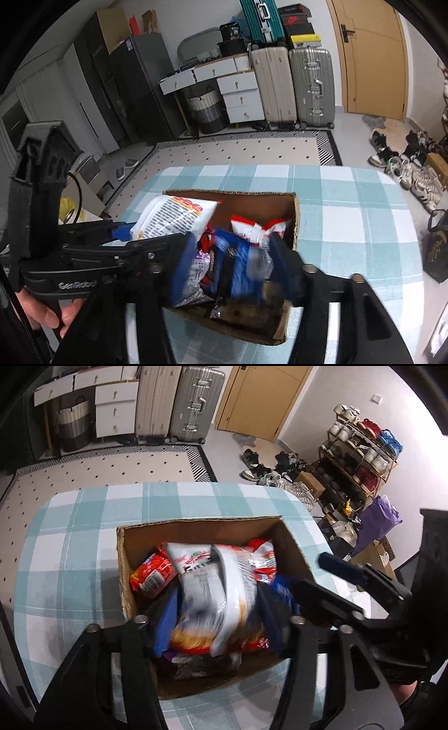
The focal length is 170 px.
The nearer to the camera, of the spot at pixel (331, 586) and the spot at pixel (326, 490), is the spot at pixel (331, 586).
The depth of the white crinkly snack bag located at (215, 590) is 0.11 metres.
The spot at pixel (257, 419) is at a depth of 1.73 metres.
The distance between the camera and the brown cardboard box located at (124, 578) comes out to 0.13 metres.
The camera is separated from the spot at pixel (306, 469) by 1.48 metres.
